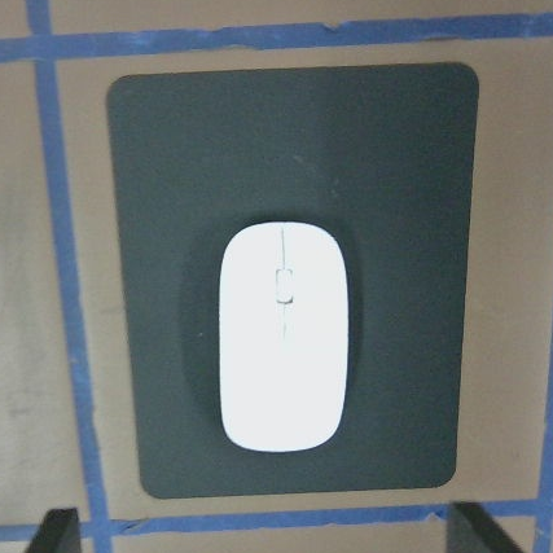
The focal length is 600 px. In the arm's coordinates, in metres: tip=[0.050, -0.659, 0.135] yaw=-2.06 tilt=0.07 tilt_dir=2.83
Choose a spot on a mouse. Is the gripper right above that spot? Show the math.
Mouse: at (282, 285)
Spot straight below the gripper: (238, 383)
Offset right in the picture ≈ 0.020 m
Offset up in the picture ≈ 0.045 m
Picture right, in the arm's axes = (cos(yaw), sin(yaw)) = (cos(-2.06), sin(-2.06)) = (-0.470, -0.883)
Picture up, in the arm's axes = (-sin(yaw), cos(yaw)) = (0.883, -0.470)
Move = offset right · picture right + offset up · picture up = 0.020 · (-0.470, -0.883) + 0.045 · (0.883, -0.470) = (0.030, -0.039) m
New position = tip + move = (0.050, -0.659) + (0.030, -0.039) = (0.080, -0.698) m
Distance to move = √(0.030² + (-0.039)²) = 0.049 m
Lined up (within 0.02 m)? 0.049 ≥ 0.02, so no
